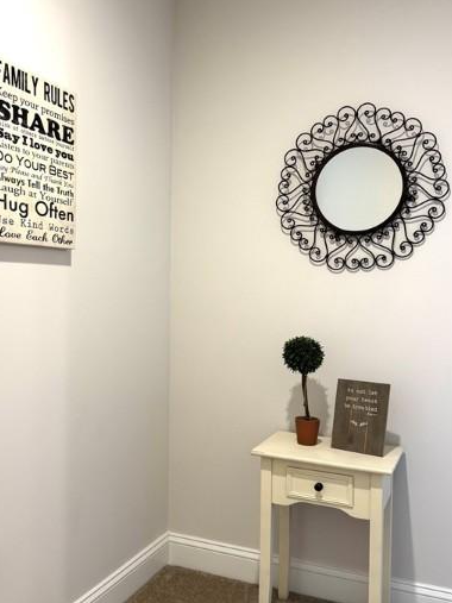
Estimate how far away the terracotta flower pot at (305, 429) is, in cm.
227.1
